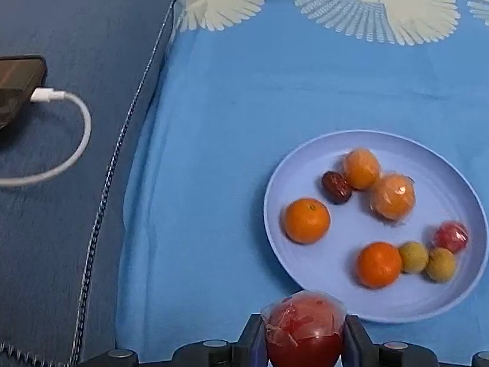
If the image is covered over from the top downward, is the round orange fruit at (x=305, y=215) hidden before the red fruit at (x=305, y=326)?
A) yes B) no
A
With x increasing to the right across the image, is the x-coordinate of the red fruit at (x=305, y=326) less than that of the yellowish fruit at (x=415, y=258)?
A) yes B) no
A
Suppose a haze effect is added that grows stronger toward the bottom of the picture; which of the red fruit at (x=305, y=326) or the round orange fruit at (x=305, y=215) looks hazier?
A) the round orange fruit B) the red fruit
B
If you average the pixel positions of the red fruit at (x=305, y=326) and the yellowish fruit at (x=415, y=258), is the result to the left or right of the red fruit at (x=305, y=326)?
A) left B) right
B
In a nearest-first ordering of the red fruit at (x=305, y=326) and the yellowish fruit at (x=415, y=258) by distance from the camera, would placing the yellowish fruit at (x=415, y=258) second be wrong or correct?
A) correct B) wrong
A
